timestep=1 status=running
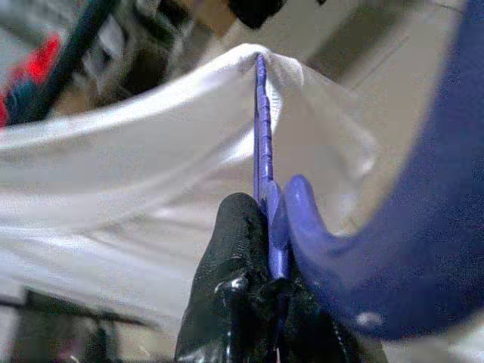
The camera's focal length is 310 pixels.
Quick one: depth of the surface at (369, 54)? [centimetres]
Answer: ~90 centimetres
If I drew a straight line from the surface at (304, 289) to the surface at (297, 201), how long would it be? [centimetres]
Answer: ~2 centimetres
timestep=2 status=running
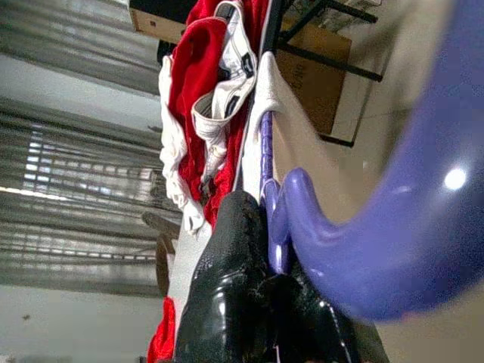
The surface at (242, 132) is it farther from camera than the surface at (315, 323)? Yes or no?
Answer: yes
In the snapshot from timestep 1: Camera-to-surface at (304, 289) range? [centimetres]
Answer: ~6 centimetres
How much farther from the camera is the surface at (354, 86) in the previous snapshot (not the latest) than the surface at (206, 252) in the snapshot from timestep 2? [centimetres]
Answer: 84 centimetres
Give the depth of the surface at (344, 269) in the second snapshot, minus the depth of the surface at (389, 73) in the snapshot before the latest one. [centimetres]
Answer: -79 centimetres
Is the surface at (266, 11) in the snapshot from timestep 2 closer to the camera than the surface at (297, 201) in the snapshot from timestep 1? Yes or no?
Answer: no
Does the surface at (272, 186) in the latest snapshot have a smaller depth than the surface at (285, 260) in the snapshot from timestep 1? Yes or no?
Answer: no
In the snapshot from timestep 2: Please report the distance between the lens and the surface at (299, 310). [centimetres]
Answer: ~6 centimetres
